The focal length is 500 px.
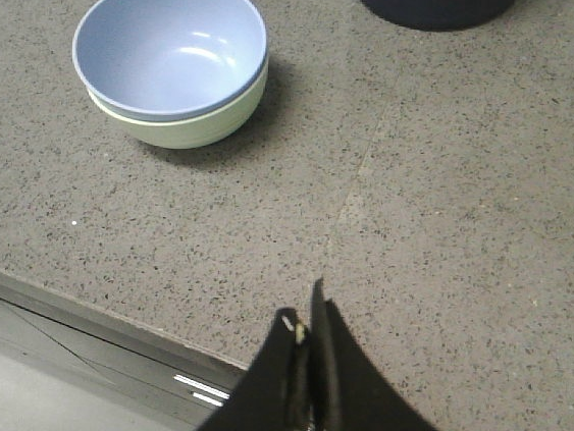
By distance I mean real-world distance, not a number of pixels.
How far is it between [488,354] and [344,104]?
8.50 inches

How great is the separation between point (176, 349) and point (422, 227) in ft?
0.587

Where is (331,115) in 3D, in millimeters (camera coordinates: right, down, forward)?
(36, -80, 397)

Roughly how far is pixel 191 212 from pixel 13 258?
121 millimetres

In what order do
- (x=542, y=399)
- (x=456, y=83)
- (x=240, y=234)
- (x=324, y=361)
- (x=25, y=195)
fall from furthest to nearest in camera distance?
(x=456, y=83) → (x=25, y=195) → (x=240, y=234) → (x=542, y=399) → (x=324, y=361)

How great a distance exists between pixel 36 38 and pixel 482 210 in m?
0.425

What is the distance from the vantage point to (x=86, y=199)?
0.371m

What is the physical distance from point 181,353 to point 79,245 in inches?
4.12

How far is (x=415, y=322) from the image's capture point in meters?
0.302

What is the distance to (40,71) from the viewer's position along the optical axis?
0.452 meters

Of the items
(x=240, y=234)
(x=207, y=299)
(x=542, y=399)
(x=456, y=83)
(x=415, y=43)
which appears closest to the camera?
(x=542, y=399)

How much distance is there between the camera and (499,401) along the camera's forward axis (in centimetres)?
27.4

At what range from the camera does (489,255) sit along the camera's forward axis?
0.321 metres

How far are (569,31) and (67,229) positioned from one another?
438mm

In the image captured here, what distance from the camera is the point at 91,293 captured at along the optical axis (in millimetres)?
329

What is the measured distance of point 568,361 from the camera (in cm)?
28.2

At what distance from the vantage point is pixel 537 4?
45.2 centimetres

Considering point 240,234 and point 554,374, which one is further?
point 240,234

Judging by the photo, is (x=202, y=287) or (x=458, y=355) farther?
(x=202, y=287)

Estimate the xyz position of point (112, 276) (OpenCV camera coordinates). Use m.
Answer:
(-0.114, 0.040, 0.334)

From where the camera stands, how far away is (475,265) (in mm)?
318

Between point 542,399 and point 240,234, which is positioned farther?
point 240,234

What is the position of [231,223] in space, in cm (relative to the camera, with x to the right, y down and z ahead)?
(-3.8, 0.6, 35.0)
